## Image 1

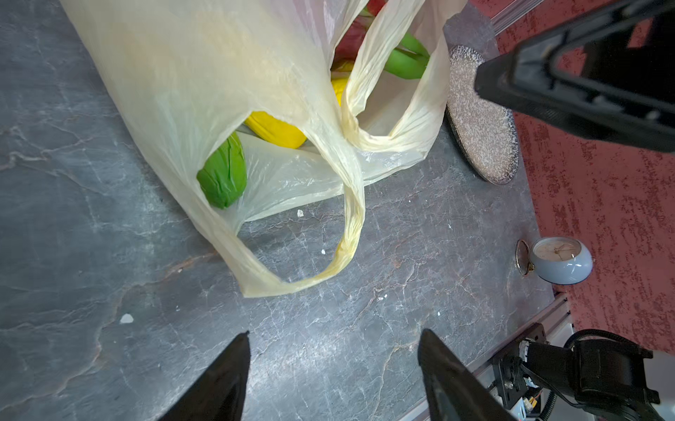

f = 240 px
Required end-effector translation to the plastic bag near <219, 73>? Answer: 61 mm left, 91 mm up and 79 mm forward from the fingertips.
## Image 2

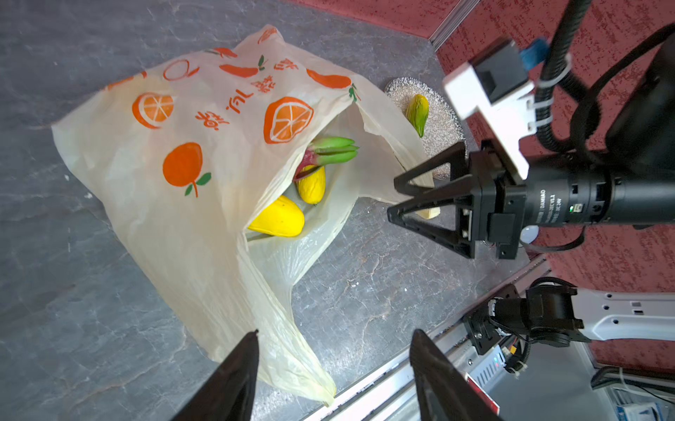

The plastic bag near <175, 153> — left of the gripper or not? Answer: Yes
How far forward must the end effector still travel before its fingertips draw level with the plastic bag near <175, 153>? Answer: 146 mm in the pointing direction.
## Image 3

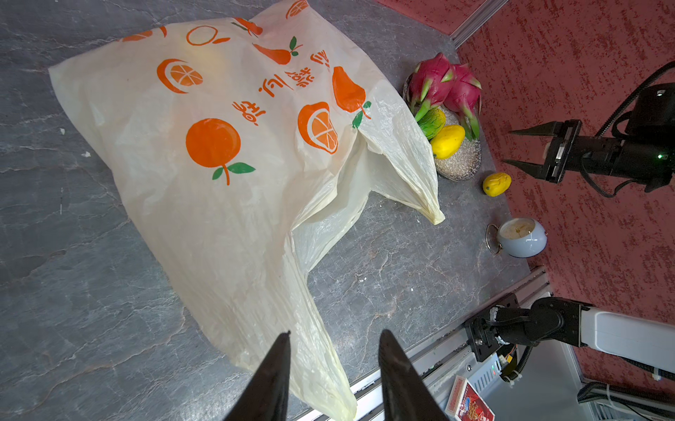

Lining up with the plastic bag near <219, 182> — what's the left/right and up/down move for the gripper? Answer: 90 mm left and 22 mm up.
